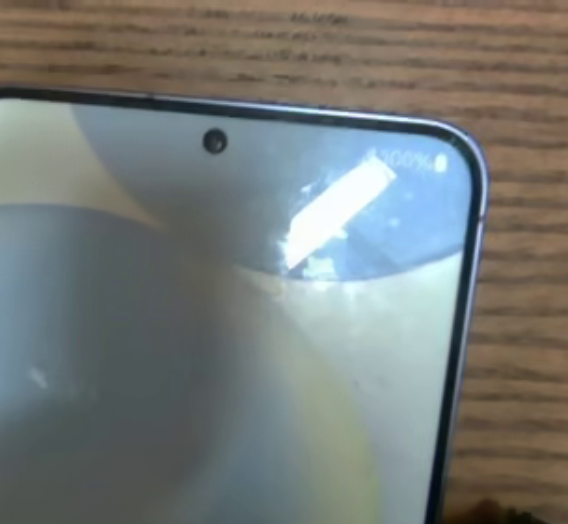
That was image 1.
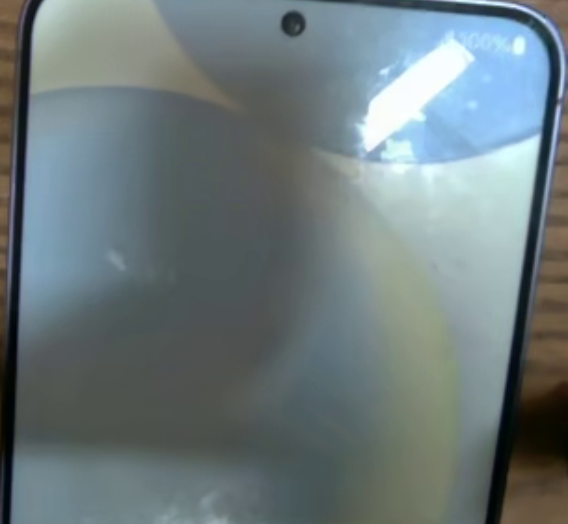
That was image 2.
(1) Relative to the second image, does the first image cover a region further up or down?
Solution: up
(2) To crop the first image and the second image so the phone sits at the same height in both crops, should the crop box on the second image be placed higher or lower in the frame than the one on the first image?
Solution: higher
